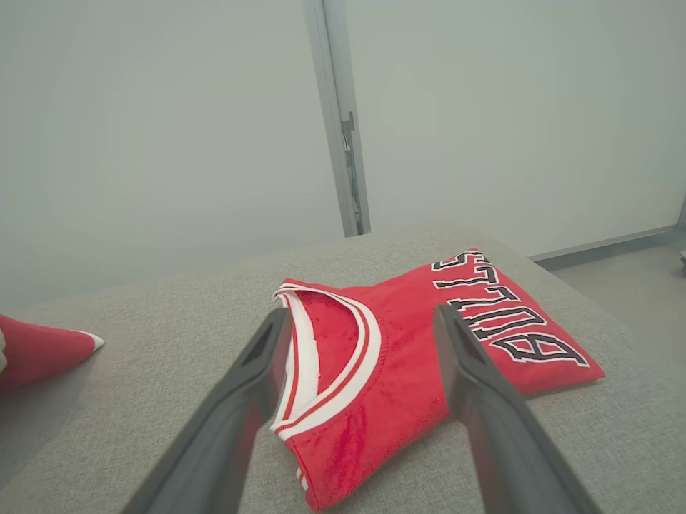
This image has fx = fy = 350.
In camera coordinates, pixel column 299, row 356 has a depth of 253 mm.
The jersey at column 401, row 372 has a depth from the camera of 222 mm.
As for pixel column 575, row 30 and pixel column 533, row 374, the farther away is pixel column 575, row 30.
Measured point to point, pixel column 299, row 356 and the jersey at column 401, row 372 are 76 mm apart.
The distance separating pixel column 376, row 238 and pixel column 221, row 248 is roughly 444 mm.
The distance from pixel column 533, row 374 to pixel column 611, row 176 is 954 mm.
